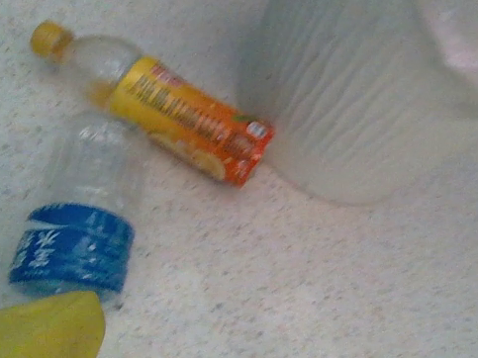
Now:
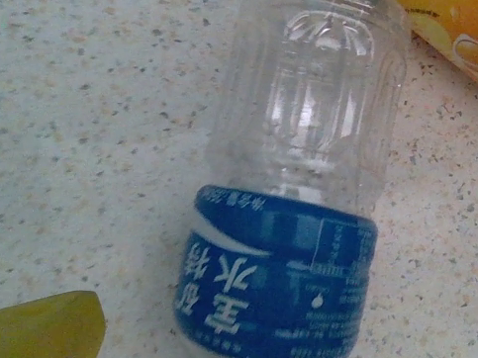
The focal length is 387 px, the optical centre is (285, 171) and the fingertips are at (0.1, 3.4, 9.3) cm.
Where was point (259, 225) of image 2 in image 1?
[61, 215]
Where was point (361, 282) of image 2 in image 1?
[120, 245]
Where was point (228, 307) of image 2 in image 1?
[43, 253]
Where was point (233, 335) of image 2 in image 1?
[45, 266]
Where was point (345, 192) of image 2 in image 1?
[109, 201]
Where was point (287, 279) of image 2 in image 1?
[76, 236]
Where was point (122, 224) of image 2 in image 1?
out of view
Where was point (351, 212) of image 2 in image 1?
[112, 210]
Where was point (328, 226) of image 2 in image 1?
[98, 214]
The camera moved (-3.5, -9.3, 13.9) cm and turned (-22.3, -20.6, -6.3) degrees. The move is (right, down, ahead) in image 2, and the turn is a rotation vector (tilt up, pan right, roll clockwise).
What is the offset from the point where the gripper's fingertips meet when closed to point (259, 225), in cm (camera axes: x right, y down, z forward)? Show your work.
In image 1: (61, 215)
Lens distortion: small
With the camera's turn undone = (61, 215) rotated by (22.3, 20.6, 6.3) degrees = (221, 48)
Disparity in y = 48 - 225 = -177 px
Pixels from centre = 48 - 171 = -123 px
Depth = (focal length * move down - pixels from centre * move ahead) / disparity = (387 * (-9.3) - (-123) * 13.9) / (-177) = (-3599.1 - (-1709.7)) / (-177) = -1889.4 / (-177) = 10.7 cm
Right of the camera = (x - centre x) * depth / focal length = (259 - 285) * 10.7 / 387 = -0.7 cm
Down from the camera = (y - centre y) * depth / focal length = (225 - 171) * 10.7 / 387 = 1.5 cm
Offset = (right, down, depth) - fingertips = (-0.7, 1.5, 10.7) - (0.1, 3.4, 9.3) = (-0.8, -1.9, 1.4) cm
Would closing now pinch that exact spot? no
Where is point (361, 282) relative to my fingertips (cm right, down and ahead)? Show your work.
In image 1: (120, 245)
Lens distortion: small
With the camera's turn undone = (120, 245) rotated by (22.3, 20.6, 6.3) degrees = (270, 81)
Disparity in y = 81 - 282 = -201 px
Pixels from centre = 81 - 171 = -90 px
Depth = (focal length * move down - pixels from centre * move ahead) / disparity = (387 * (-9.3) - (-90) * 13.9) / (-201) = (-3599.1 - (-1251)) / (-201) = -2348.1 / (-201) = 11.7 cm
Right of the camera = (x - centre x) * depth / focal length = (361 - 285) * 11.7 / 387 = 2.3 cm
Down from the camera = (y - centre y) * depth / focal length = (282 - 171) * 11.7 / 387 = 3.4 cm
Offset = (right, down, depth) - fingertips = (2.3, 3.4, 11.7) - (0.1, 3.4, 9.3) = (2.2, 0.0, 2.4) cm
Would closing now pinch that exact spot? no
